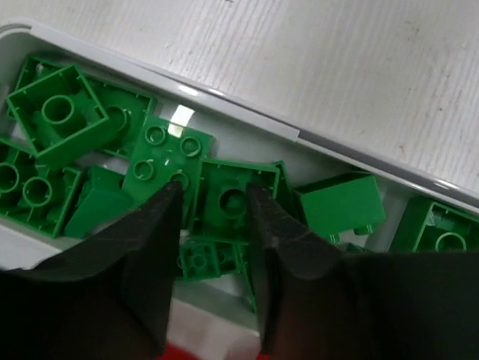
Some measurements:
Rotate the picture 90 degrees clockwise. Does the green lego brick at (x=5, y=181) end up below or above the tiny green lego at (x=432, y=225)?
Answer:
above
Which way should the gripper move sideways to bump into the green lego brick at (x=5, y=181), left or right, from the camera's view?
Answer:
left
